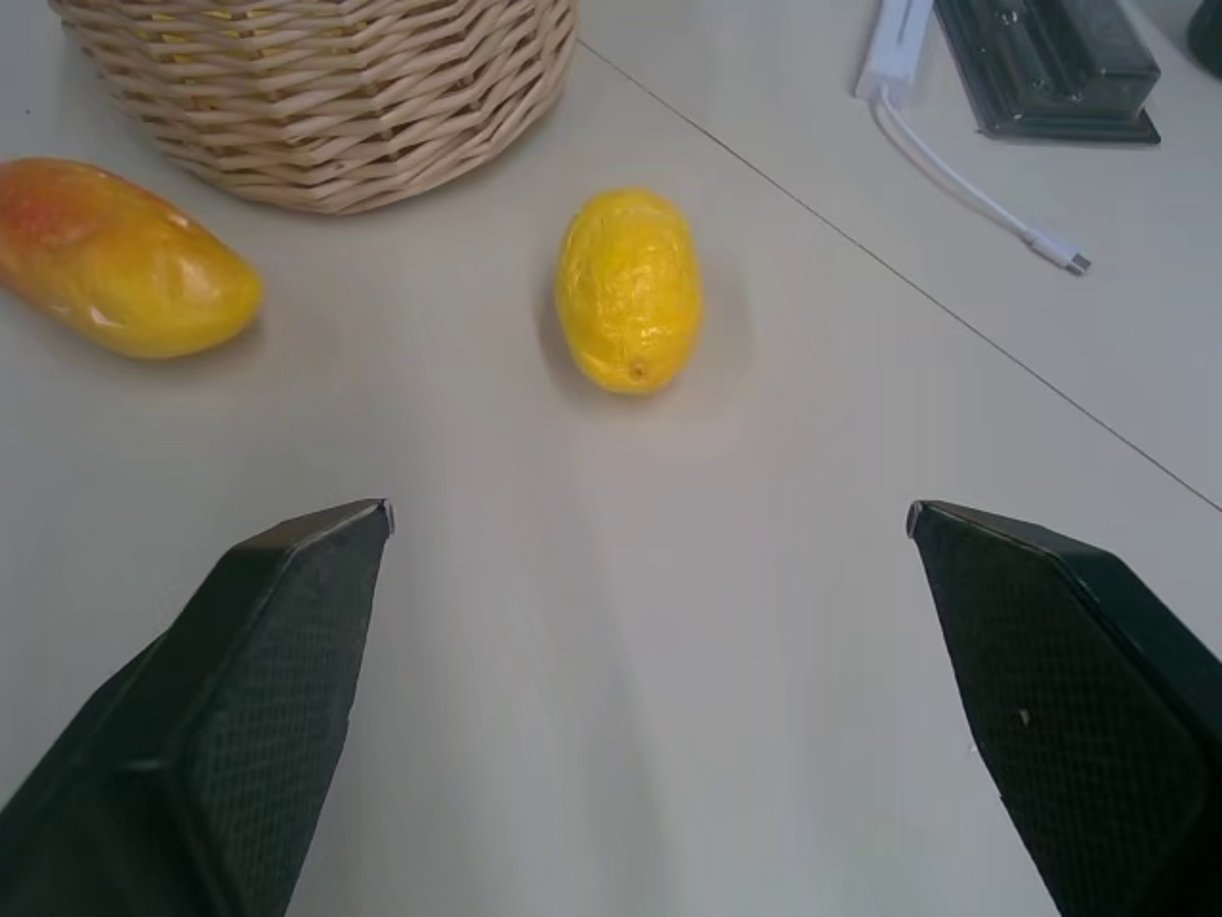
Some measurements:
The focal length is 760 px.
### Would a robot that believes the mango is further right than the lemon in this view be mistaken?
yes

### Which side of the lemon, left or right from the camera's view, can a gripper come in from sideways with no risk of bumping the mango?
right

